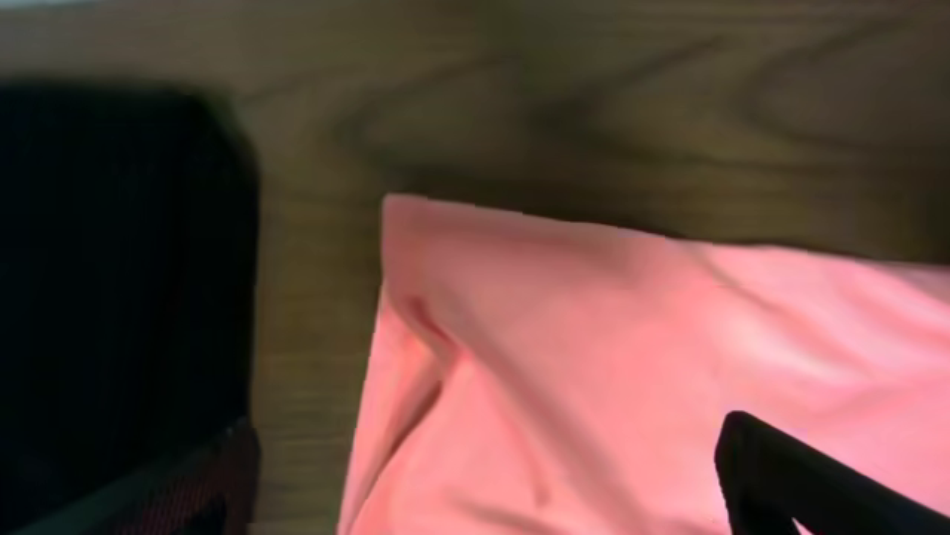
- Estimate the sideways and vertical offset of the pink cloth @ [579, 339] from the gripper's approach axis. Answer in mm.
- Right 45 millimeters; down 51 millimeters.
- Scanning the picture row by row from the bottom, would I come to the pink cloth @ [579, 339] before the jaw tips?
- No.
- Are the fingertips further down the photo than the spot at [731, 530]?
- No.
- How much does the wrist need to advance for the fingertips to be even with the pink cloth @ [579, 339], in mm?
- 109 millimeters.
